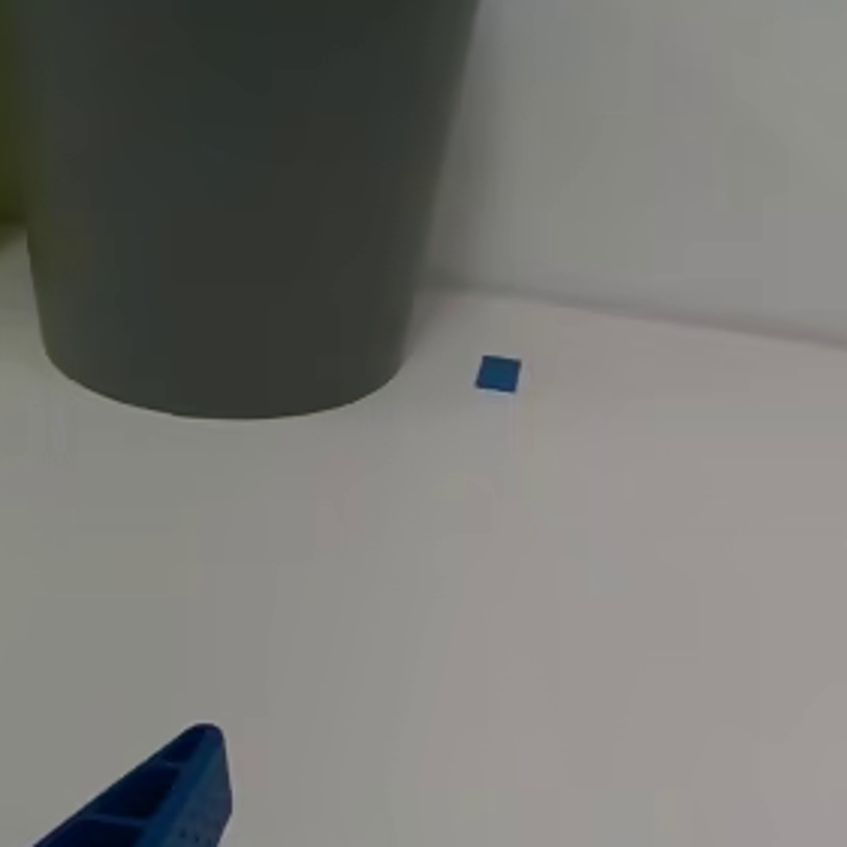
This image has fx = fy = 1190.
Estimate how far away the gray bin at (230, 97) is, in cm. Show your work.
Actual span ≈ 16.5 cm
Edges: (2, 68), (441, 147)
Apparent span = √((441 - 2)² + (147 - 68)²) = 446 px
Depth = focal length · actual span / apparent span = 1190 · 16.5 / 446 = 44.0 cm
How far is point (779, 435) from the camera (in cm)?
55.5
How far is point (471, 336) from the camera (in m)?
0.598
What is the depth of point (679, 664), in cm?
38.2
